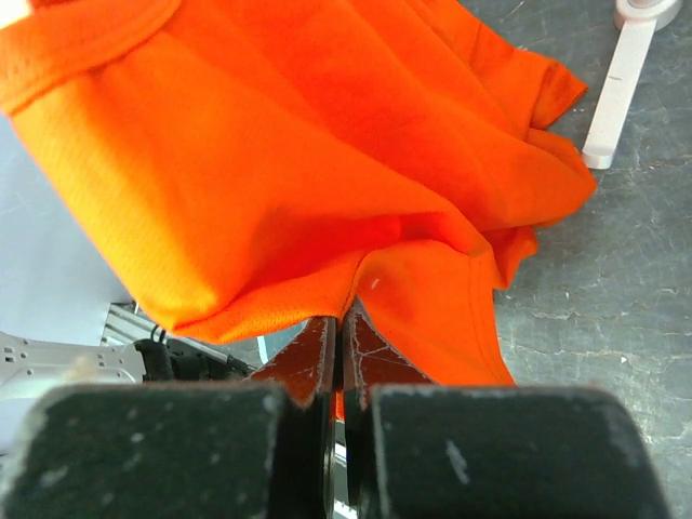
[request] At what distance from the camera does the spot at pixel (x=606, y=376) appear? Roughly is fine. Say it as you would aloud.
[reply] Sixteen inches.
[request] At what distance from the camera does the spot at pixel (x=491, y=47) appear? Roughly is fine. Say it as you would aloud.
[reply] Eighteen inches.
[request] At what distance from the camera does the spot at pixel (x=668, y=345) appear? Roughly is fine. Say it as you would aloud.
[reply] Sixteen inches.
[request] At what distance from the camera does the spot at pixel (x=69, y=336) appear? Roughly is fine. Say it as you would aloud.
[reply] Thirty-two inches.
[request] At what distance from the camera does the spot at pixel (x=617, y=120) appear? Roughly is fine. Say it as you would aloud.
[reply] Seventeen inches.
